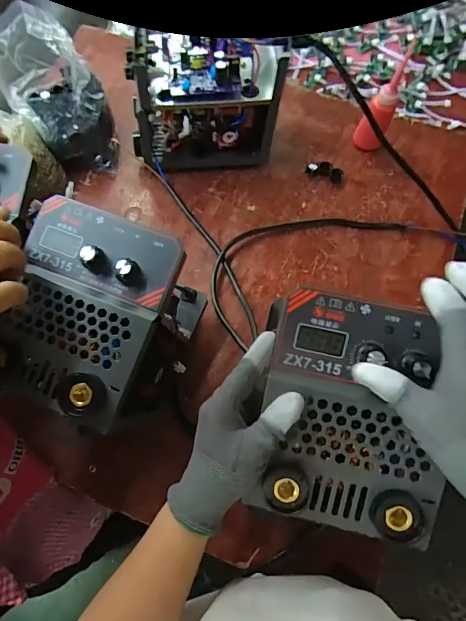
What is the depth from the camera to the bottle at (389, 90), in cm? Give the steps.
Edge pixels: (415, 39), (360, 150)
Real size across the line of sight ≈ 20.1 cm
Size in pixels = √((415 - 360)² + (150 - 39)²) = 124 px
Focal length ≈ 400 px
Distance from the camera = focal length · real size / size in pixels = 400 · 20.1 / 124 = 64.8 cm
